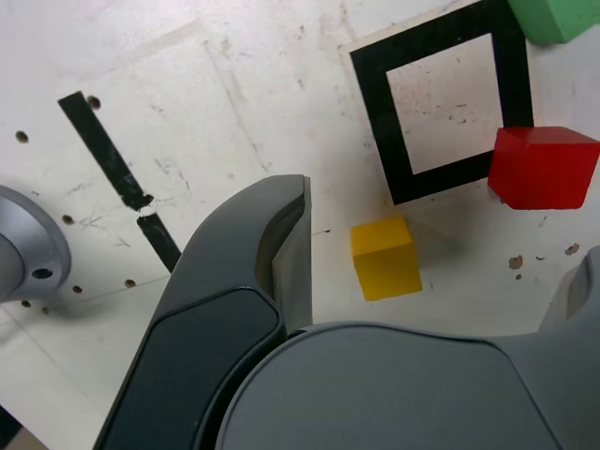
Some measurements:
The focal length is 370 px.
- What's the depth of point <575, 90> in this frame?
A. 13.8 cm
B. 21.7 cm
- B
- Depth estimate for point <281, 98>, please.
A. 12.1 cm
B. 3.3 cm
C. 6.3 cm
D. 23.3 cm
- D
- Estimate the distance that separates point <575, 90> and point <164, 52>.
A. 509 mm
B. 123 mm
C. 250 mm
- C
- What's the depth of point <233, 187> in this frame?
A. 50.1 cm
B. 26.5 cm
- B
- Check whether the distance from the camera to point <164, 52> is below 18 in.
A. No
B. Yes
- B
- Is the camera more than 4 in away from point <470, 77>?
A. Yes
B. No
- A
